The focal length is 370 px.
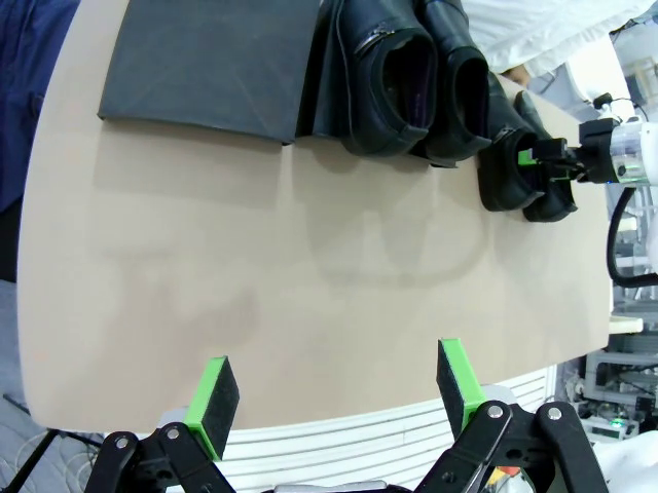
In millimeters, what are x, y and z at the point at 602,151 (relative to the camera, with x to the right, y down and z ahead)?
(376, -141, 407)

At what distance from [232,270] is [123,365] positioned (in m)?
0.17

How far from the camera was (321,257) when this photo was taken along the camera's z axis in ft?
1.51

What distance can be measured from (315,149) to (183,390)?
0.34 metres

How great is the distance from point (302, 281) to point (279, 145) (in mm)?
173

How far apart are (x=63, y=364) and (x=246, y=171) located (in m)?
0.31

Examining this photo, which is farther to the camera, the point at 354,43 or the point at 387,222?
the point at 387,222

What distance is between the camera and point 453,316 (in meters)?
0.55

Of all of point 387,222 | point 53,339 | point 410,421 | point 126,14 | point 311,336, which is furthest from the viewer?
point 410,421

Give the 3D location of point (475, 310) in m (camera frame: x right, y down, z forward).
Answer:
(0.231, 0.093, 0.568)

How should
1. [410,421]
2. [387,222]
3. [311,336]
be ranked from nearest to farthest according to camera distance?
[311,336], [387,222], [410,421]

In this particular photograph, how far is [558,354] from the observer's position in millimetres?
672

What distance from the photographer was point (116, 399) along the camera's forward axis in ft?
1.13

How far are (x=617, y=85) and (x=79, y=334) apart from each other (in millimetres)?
1777

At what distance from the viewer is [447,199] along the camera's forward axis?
55.8 centimetres

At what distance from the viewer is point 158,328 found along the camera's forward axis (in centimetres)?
37.4

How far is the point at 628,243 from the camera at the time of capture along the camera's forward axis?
2.07 meters

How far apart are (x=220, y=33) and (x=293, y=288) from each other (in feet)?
1.00

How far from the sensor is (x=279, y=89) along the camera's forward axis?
1.219ft

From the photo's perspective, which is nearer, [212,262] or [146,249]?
[146,249]

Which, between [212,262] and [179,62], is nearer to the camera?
[179,62]

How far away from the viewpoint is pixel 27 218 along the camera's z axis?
314 millimetres

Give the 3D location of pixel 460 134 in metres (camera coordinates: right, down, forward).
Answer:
(0.141, -0.131, 0.380)
